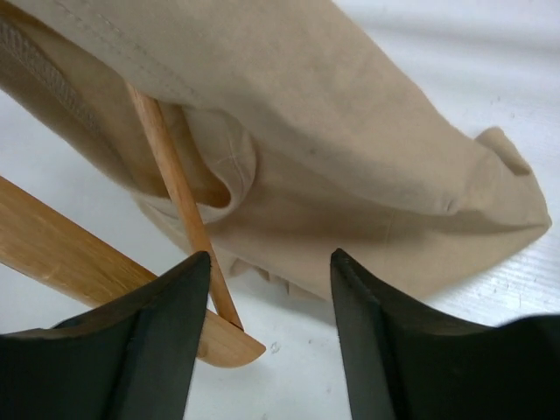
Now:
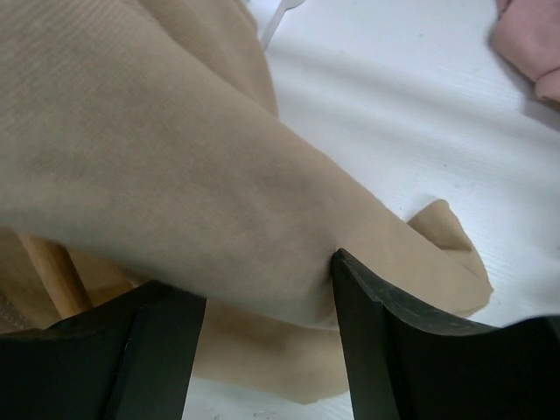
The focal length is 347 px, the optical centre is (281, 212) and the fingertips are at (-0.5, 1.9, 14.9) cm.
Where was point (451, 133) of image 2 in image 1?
[505, 66]
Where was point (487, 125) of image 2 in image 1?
[548, 52]
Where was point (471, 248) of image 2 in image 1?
[528, 171]
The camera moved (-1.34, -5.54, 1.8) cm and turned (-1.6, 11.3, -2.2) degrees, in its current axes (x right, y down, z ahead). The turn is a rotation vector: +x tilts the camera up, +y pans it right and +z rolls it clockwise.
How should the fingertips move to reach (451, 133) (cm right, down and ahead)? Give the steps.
Match in image 1: (505, 66)
Lens distortion: small
Corrected for the turn = (505, 66) rotated by (1.6, -11.3, 2.2) degrees = (425, 76)
Parallax in y = 76 - 133 = -57 px
Pixels from centre = 76 - 212 = -136 px
Depth = (focal length * move down - pixels from centre * move ahead) / parallax = (347 * (-5.54) - (-136) * 1.8) / (-57) = (-1922.38 - (-244.8)) / (-57) = -1677.58 / (-57) = 29.4 cm
Right of the camera ~ 14.6 cm
Down from the camera ~ -6.8 cm
Offset = (right, down, depth) - fingertips = (14.6, -6.8, 29.4) - (-0.5, 1.9, 14.9) = (15.1, -8.7, 14.5) cm
Would the fingertips close on that exact spot? no
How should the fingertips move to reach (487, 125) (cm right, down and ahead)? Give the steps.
Match in image 1: (548, 52)
Lens distortion: small
Corrected for the turn = (548, 52) rotated by (1.6, -11.3, 2.2) degrees = (460, 68)
Parallax in y = 68 - 125 = -57 px
Pixels from centre = 68 - 212 = -144 px
Depth = (focal length * move down - pixels from centre * move ahead) / parallax = (347 * (-5.54) - (-144) * 1.8) / (-57) = (-1922.38 - (-259.2)) / (-57) = -1663.18 / (-57) = 29.2 cm
Right of the camera ~ 17.6 cm
Down from the camera ~ -7.4 cm
Offset = (right, down, depth) - fingertips = (17.6, -7.4, 29.2) - (-0.5, 1.9, 14.9) = (18.1, -9.3, 14.3) cm
Would the fingertips close on that exact spot? no
